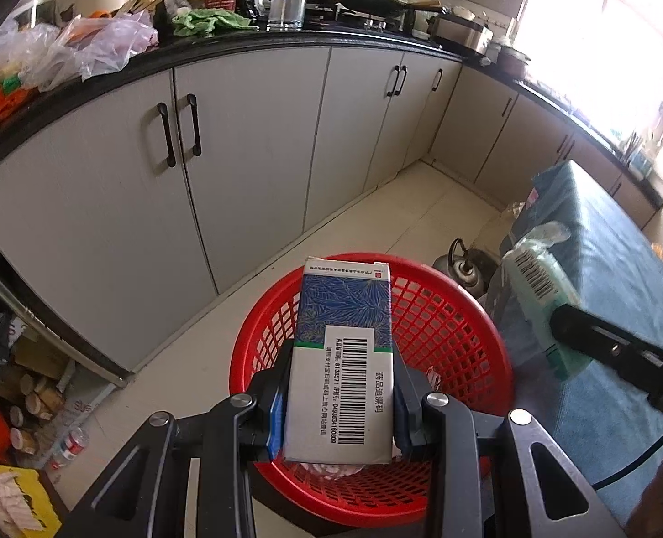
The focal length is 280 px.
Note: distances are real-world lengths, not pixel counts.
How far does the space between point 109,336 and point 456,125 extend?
185.0 cm

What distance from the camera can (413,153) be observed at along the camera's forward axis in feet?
4.674

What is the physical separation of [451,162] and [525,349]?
1668 mm

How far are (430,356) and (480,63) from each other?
175.6 centimetres

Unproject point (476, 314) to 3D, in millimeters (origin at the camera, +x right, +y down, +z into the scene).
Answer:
(124, 39, 214)

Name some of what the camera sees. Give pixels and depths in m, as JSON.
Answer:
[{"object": "red basket", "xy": [451, 317], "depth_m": 0.233}]

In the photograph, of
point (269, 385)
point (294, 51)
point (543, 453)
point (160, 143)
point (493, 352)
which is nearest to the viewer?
point (543, 453)

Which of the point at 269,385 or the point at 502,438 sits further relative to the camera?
the point at 269,385

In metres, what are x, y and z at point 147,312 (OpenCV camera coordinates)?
(-0.468, 0.108, 0.597)

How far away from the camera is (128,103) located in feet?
0.932

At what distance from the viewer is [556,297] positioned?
113mm

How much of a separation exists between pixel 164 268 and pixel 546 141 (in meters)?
1.762

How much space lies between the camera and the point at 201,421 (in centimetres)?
7.1

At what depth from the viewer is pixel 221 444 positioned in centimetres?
5.8

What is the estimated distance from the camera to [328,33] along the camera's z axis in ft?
1.557

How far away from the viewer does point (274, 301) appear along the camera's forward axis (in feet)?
0.639

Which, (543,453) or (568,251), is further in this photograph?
(568,251)

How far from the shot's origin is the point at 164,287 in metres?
0.603
